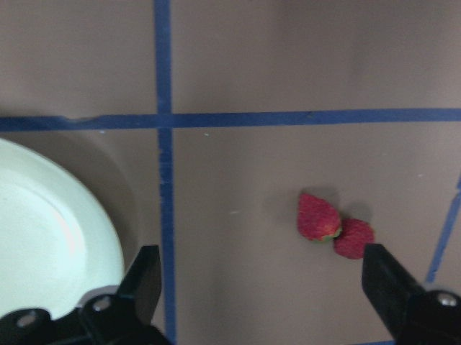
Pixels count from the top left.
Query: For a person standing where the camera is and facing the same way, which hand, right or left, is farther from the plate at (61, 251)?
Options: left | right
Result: right
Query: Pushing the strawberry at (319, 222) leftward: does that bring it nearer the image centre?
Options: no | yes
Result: yes
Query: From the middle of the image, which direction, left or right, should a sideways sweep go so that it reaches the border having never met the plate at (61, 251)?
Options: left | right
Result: right
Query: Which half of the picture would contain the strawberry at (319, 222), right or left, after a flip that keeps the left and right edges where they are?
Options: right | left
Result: right
